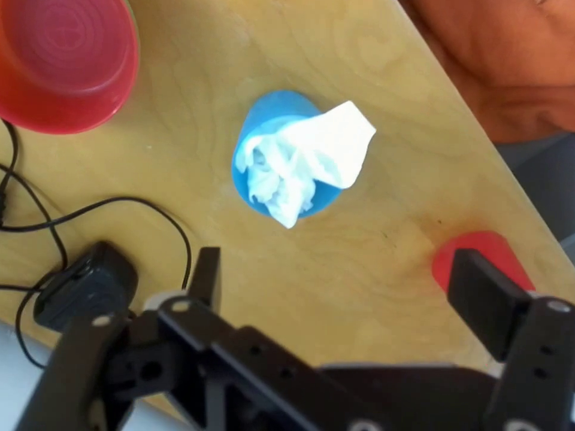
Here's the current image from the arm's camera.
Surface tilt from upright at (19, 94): 10°
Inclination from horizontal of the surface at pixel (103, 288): 16°
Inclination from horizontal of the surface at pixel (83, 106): 76°
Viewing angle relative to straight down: 34°
